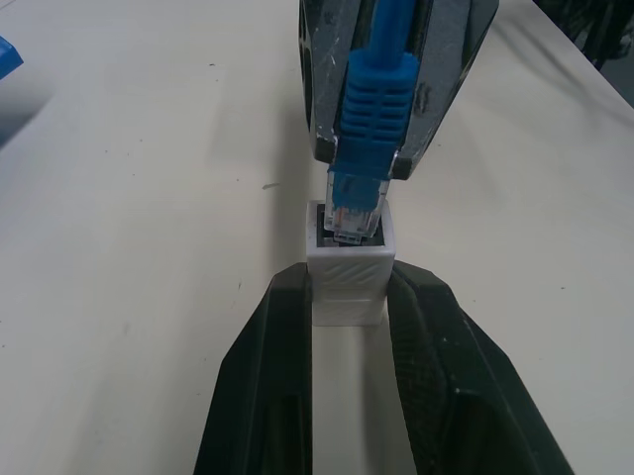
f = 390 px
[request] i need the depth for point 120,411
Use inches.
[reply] 3.9 in
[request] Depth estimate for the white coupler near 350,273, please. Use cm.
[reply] 9.0 cm
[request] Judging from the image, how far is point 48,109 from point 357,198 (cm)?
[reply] 18.9 cm
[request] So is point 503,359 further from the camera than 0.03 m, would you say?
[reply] yep
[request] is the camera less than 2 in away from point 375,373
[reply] nope
